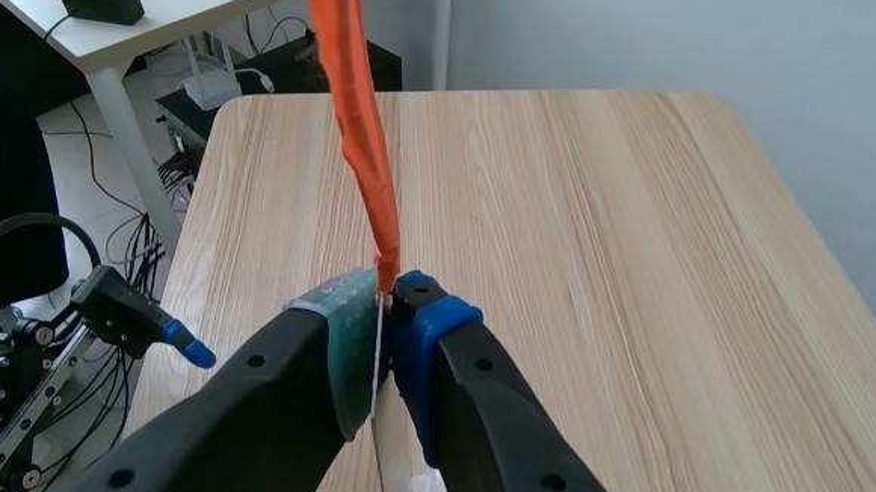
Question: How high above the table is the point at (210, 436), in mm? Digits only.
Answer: 329

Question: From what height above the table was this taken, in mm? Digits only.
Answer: 396

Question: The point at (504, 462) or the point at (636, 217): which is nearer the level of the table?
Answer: point at (636, 217)

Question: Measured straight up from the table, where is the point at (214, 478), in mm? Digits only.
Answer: 326

